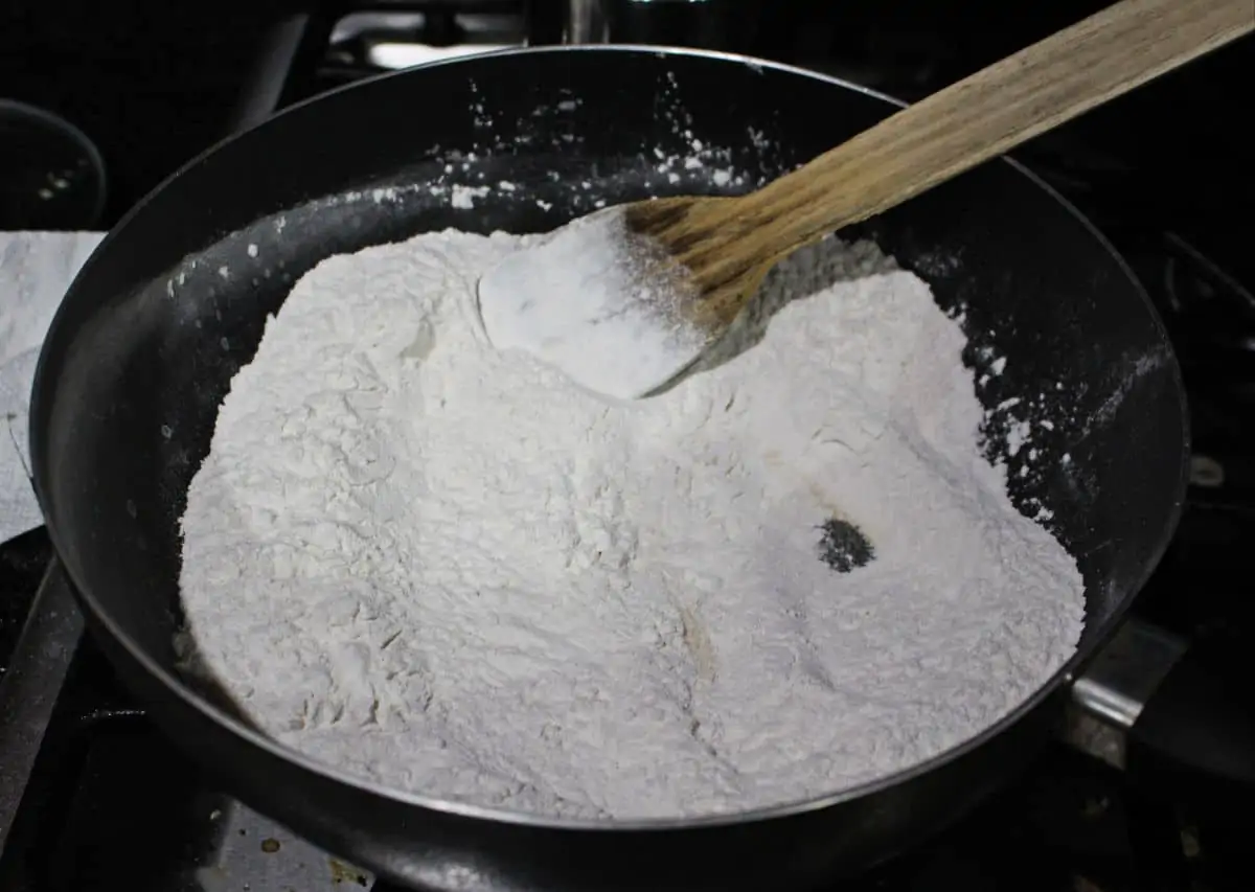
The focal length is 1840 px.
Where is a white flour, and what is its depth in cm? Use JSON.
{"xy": [611, 546], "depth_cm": 49.2}
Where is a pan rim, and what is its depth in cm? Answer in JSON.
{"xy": [600, 826], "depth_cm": 37.8}
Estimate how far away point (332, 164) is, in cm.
55.7
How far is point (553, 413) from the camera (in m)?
0.516
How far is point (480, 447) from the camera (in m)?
0.508
